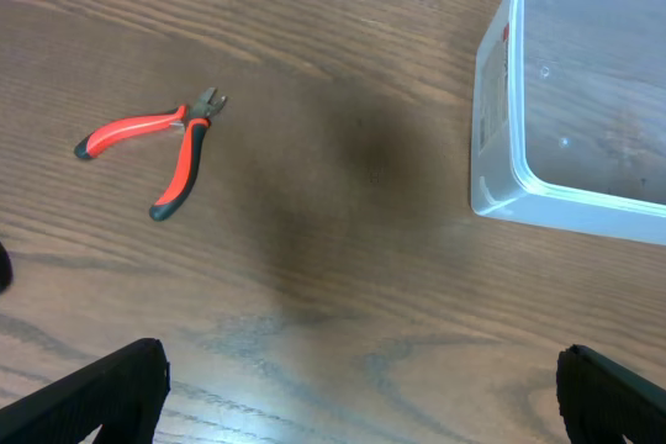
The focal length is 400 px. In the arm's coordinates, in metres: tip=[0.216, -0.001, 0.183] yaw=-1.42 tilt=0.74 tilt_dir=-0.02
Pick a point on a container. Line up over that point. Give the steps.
Container: at (614, 139)
Where the gripper would land: (319, 343)
Gap right in the picture ≈ 0.259 m
Gap up in the picture ≈ 0.176 m
Picture right, in the arm's axes = (cos(yaw), sin(yaw)) = (cos(-1.42), sin(-1.42)) = (0.150, -0.989)
Picture up, in the arm's axes = (-sin(yaw), cos(yaw)) = (0.989, 0.150)
Move = gap right × picture right + gap up × picture up = 0.259 × (0.150, -0.989) + 0.176 × (0.989, 0.150) = (0.213, -0.230) m
Target = tip + move = (0.216, -0.001) + (0.213, -0.230) = (0.429, -0.231) m
Length of the move = √(0.213² + (-0.230)²) = 0.313 m
Lined up before the move (within 0.02 m)? 0.313 ≥ 0.02, so no
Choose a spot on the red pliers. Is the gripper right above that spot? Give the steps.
Red pliers: at (190, 116)
Where the gripper would land: (319, 343)
Gap right in the picture ≈ -0.104 m
Gap up in the picture ≈ 0.166 m
Picture right, in the arm's axes = (cos(yaw), sin(yaw)) = (cos(-1.42), sin(-1.42)) = (0.150, -0.989)
Picture up, in the arm's axes = (-sin(yaw), cos(yaw)) = (0.989, 0.150)
Move = gap right × picture right + gap up × picture up = -0.104 × (0.150, -0.989) + 0.166 × (0.989, 0.150) = (0.149, 0.128) m
Target = tip + move = (0.216, -0.001) + (0.149, 0.128) = (0.365, 0.127) m
Length of the move = √(0.149² + 0.128²) = 0.196 m
Lined up (within 0.02 m)? 0.196 ≥ 0.02, so no
